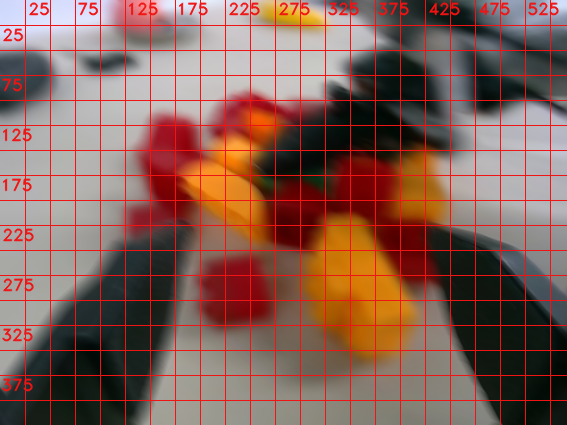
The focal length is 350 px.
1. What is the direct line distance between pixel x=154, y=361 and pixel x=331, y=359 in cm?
About 10.8 centimetres
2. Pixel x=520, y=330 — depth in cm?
About 6.3 centimetres
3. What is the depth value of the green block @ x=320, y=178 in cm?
About 21.2 centimetres
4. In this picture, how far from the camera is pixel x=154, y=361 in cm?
About 7.3 centimetres
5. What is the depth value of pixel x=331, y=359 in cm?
About 16.2 centimetres
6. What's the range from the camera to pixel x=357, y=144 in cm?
About 19.7 centimetres
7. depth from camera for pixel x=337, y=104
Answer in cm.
About 20.5 centimetres
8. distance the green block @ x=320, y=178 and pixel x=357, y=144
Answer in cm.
About 3.0 centimetres
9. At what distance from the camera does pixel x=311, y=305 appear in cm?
About 18.4 centimetres
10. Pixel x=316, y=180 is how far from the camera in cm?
About 21.3 centimetres
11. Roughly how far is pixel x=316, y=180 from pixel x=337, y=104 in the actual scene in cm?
About 4.6 centimetres
